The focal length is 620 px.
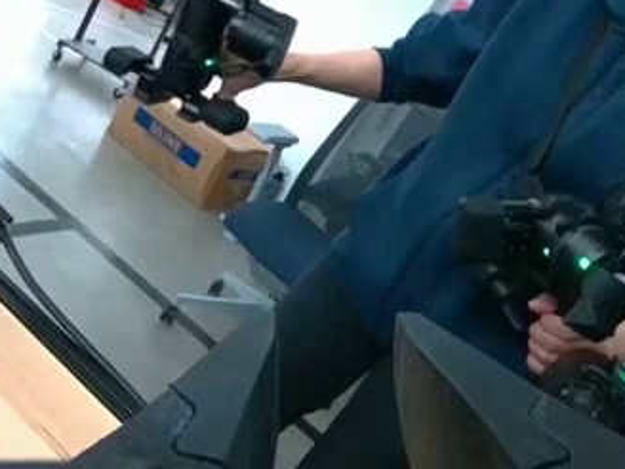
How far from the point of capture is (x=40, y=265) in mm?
1929

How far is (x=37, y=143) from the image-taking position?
266.5 cm

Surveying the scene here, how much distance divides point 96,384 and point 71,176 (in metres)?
2.388

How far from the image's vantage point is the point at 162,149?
3.014 meters

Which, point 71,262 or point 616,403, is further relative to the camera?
point 71,262

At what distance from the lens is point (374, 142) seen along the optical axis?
6.674ft

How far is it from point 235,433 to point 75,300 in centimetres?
195.0

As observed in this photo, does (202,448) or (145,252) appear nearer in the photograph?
(202,448)

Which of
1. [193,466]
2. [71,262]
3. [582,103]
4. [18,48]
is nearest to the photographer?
[193,466]

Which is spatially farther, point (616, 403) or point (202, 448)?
point (616, 403)

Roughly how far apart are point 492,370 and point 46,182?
2582mm

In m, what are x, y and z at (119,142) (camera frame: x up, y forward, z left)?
(0.476, 3.144, 1.000)

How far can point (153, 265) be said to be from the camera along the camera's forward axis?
2.316 meters

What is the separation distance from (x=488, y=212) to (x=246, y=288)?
78.72 inches

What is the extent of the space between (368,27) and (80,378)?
3.153 metres

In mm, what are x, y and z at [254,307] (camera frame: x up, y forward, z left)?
(-281, 2361, 226)

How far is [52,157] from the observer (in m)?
2.637

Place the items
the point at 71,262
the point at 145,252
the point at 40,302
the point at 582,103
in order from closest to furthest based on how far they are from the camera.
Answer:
the point at 40,302, the point at 582,103, the point at 71,262, the point at 145,252

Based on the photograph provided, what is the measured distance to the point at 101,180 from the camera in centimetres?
271.3

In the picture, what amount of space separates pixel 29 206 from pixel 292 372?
1.762 metres

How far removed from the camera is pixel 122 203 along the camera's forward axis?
2.624 metres

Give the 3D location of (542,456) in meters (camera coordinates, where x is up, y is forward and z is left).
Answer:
(-0.022, 0.062, -0.023)

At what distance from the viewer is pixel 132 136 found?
3.098m
